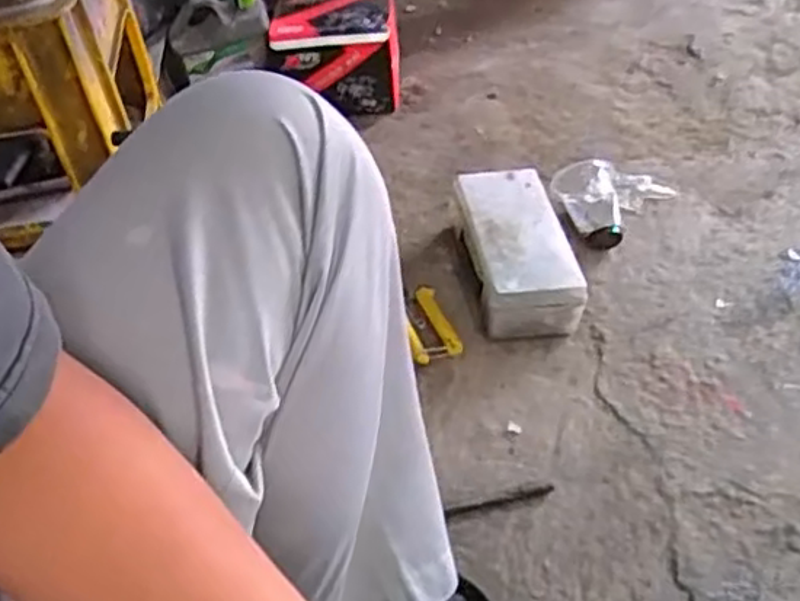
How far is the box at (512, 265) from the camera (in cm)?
92.8
